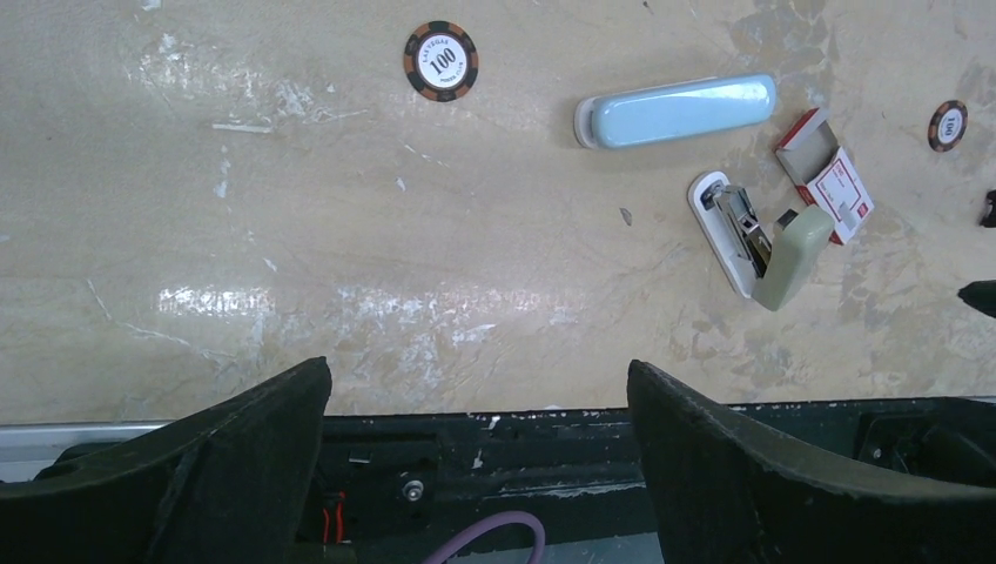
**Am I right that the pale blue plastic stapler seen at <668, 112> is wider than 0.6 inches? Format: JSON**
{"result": true}

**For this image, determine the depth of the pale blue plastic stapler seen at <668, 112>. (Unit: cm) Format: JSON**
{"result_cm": 27.2}

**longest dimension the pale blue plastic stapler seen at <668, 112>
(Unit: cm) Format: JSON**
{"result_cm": 11.1}

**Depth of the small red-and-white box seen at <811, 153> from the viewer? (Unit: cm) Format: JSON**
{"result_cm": 36.1}

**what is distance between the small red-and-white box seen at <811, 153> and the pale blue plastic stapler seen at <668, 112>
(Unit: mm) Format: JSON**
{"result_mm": 160}

